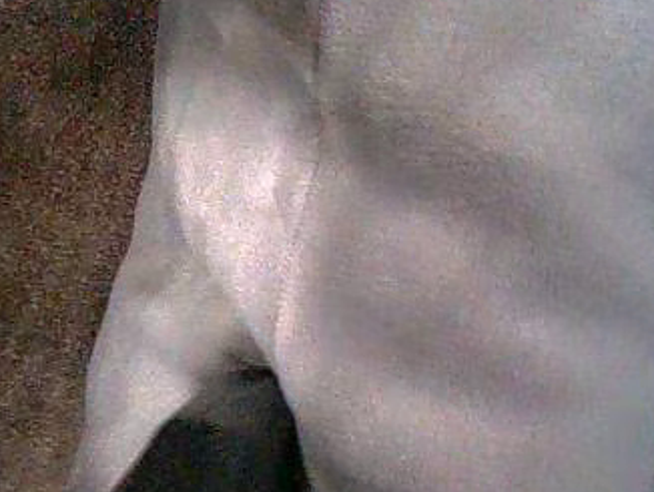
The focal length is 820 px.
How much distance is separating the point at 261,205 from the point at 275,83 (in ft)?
0.044

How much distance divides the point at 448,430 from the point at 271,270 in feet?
0.089

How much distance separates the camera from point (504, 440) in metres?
0.079

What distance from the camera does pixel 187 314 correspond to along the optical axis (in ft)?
0.338

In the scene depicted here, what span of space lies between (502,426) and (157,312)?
49 millimetres

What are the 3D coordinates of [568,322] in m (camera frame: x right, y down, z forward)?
(0.024, 0.008, 0.079)

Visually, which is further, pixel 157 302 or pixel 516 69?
pixel 157 302

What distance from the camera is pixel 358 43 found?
78mm

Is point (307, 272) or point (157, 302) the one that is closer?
point (307, 272)

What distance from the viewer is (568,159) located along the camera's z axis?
0.249 feet

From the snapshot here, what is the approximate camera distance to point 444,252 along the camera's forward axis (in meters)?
0.079

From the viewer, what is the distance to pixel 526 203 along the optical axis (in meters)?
0.077

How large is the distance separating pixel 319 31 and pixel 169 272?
4.0cm

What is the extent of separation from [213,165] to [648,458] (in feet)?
0.198

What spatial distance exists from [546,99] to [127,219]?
0.189 feet

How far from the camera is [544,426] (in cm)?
7.9

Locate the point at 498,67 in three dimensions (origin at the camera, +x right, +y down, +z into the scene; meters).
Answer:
(0.016, -0.016, 0.075)

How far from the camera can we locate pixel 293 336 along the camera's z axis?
85 mm

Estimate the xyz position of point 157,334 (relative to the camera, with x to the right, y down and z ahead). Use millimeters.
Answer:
(-21, 11, 106)

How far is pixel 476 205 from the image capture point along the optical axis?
77mm
